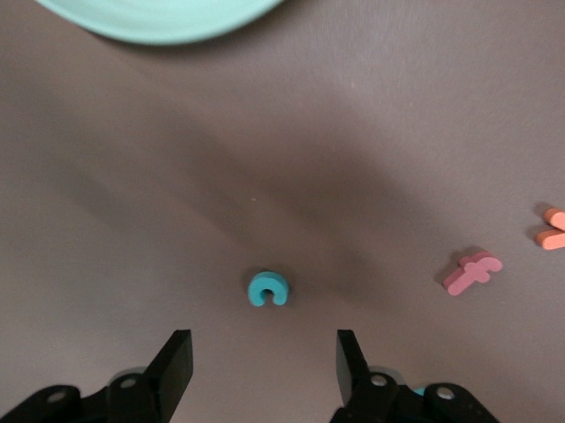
1. Relative to the hand, does the round pale green plate at 161,22 fall on the left or right?
Left
2. depth of the round pale green plate at 161,22
[millimeters]
~155 mm
